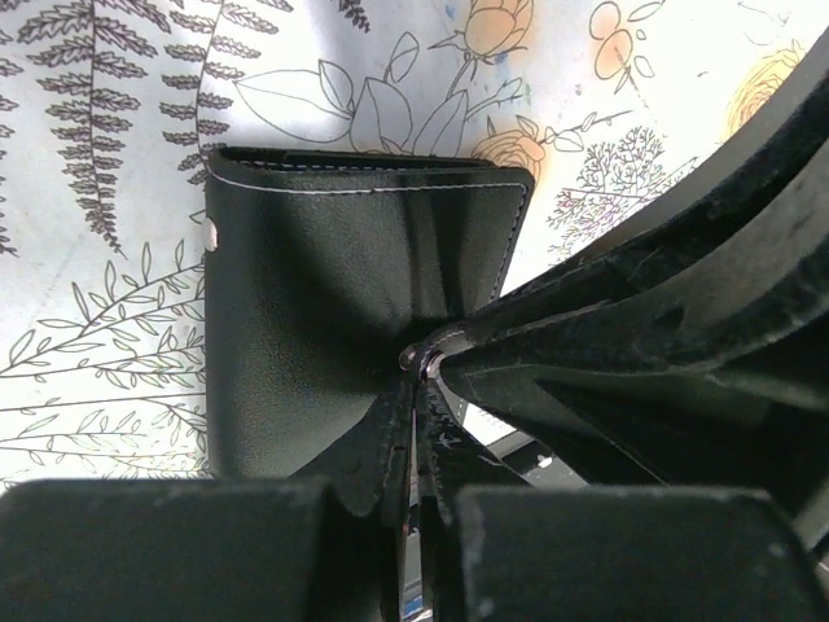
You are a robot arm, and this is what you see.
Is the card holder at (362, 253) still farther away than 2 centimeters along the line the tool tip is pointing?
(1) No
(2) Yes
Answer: (1) No
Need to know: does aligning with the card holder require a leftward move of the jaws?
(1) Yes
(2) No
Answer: (1) Yes
